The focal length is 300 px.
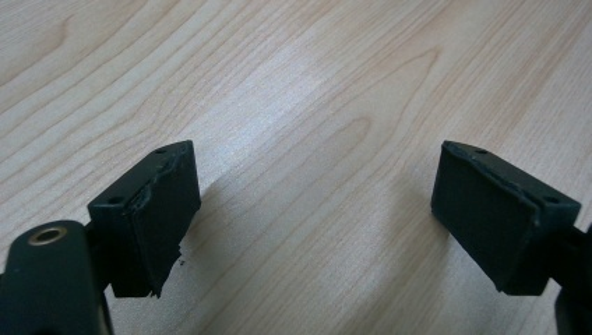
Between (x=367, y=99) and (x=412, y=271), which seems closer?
(x=412, y=271)

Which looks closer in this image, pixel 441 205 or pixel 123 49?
pixel 441 205

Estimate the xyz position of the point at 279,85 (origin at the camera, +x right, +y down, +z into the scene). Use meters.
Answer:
(-0.007, -0.033, 0.123)

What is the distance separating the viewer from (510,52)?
132mm

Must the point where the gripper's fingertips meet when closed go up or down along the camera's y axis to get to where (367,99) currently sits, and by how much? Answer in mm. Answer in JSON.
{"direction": "up", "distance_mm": 22}

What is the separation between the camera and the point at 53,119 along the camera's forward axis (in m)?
0.12

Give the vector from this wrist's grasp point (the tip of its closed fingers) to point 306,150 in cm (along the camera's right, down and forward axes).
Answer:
(-0.1, -0.2, 0.3)

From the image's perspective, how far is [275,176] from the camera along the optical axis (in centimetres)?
10.6

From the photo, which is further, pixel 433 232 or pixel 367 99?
pixel 367 99

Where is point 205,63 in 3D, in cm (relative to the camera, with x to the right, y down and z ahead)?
(-3.8, -4.4, 12.7)

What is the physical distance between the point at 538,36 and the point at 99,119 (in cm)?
19.0

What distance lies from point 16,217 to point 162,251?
0.232 feet

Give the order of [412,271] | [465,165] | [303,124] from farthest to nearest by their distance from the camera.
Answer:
[303,124], [412,271], [465,165]

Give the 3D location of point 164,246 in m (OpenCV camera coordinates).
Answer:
(-0.030, 0.018, 0.068)

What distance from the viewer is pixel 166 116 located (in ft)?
0.38

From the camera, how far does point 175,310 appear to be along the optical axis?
88 millimetres

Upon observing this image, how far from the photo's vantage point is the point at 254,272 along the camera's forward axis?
93mm

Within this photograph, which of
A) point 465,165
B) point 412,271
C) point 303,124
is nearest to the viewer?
point 465,165

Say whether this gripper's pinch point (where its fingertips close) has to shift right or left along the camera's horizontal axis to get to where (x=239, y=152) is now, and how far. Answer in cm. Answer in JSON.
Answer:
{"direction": "left", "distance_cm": 2.5}

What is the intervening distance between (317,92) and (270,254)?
0.07 meters

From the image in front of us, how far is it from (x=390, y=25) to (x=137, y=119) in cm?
11.5

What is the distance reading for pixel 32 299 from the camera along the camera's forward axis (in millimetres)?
44

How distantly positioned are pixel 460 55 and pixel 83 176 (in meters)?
0.16

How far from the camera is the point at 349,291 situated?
0.09m

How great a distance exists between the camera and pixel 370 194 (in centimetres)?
10.4

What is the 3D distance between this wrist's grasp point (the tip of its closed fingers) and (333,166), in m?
0.009
